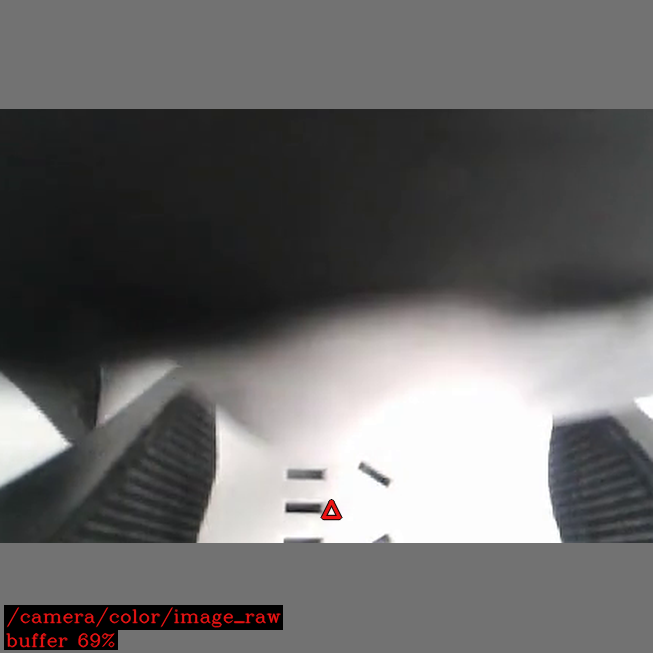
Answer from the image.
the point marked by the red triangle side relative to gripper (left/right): left
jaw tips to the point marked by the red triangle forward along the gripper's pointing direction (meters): 0.02
